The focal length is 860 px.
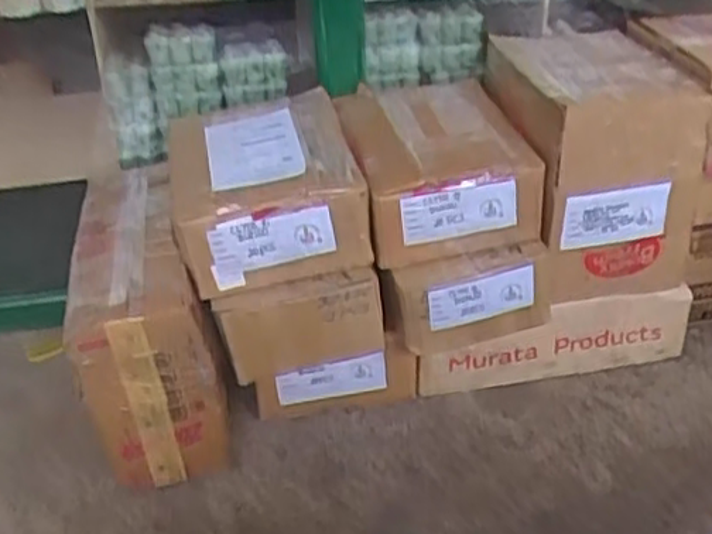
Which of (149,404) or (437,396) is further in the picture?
(437,396)

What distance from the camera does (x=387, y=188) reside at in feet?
4.054

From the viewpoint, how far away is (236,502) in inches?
48.90

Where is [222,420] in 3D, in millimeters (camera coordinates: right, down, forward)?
(-188, 216, 1231)

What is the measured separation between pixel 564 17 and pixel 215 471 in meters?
1.229

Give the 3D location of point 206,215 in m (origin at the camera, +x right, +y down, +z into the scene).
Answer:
(-0.192, -0.067, 1.128)

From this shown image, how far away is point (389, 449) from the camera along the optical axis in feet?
4.330

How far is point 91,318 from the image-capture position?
1125mm

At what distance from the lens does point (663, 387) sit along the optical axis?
149.2cm

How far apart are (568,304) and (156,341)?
0.672 metres

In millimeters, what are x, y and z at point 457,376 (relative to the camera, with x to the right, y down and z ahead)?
(168, 182, 1427)

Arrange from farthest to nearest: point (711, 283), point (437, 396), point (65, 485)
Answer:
1. point (711, 283)
2. point (437, 396)
3. point (65, 485)

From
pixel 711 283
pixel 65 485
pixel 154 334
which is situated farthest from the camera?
pixel 711 283

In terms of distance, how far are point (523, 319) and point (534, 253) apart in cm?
10.6

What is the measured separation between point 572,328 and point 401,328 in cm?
32.8

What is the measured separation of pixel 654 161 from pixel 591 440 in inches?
18.10

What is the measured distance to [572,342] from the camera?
57.69 inches

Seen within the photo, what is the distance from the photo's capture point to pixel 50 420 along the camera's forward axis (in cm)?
137.2

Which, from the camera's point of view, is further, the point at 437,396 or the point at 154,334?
the point at 437,396

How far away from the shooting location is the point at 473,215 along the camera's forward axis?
1.286 m

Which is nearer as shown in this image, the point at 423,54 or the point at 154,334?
the point at 154,334

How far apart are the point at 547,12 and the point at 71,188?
108.0cm

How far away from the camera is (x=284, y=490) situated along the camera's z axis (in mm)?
1263
